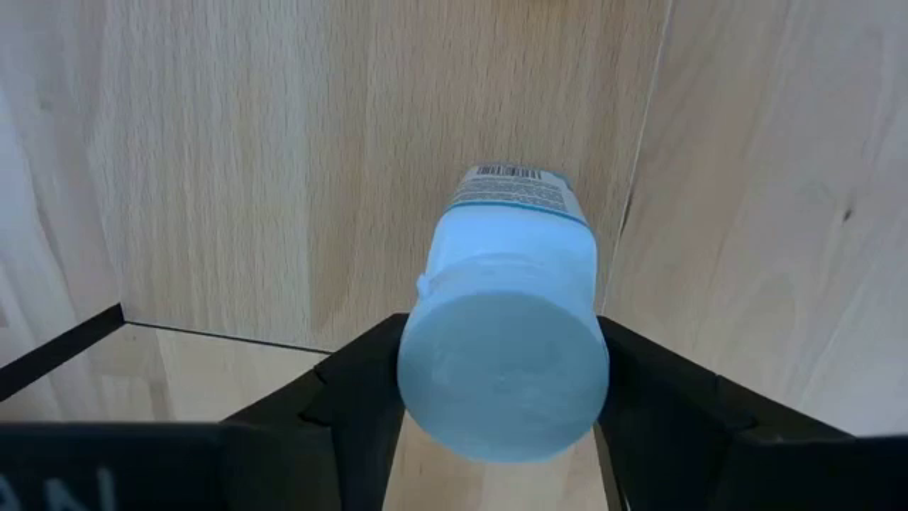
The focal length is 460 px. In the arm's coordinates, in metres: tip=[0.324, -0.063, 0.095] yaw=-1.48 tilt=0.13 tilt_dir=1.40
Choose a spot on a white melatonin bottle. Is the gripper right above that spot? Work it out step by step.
White melatonin bottle: at (508, 334)
Where the gripper would land: (500, 340)
Error right in the image ≈ 0.002 m
Error up in the image ≈ 0.016 m
Image right, in the arm's axes = (cos(yaw), sin(yaw)) = (cos(-1.48), sin(-1.48)) = (0.091, -0.996)
Image up, in the arm's axes = (-sin(yaw), cos(yaw)) = (0.996, 0.091)
Move = error right × image right + error up × image up = 0.002 × (0.091, -0.996) + 0.016 × (0.996, 0.091) = (0.016, -0.001) m
New position = tip + move = (0.324, -0.063) + (0.016, -0.001) = (0.340, -0.064) m
Length of the move = √(0.016² + (-0.001)²) = 0.016 m
Lined up (within 0.02 m)? 0.016 < 0.02, so yes
